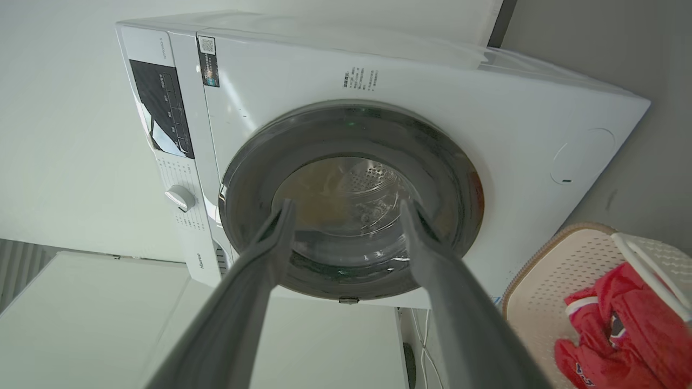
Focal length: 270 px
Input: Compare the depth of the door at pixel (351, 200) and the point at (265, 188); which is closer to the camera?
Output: The point at (265, 188) sits closer.
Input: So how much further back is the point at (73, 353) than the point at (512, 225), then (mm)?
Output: 490 millimeters, approximately.
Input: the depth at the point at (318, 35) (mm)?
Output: 422 millimeters.
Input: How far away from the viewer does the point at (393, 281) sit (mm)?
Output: That's 625 millimeters.
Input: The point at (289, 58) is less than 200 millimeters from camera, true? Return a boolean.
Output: False
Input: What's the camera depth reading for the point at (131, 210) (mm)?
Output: I'd say 1244 millimeters.
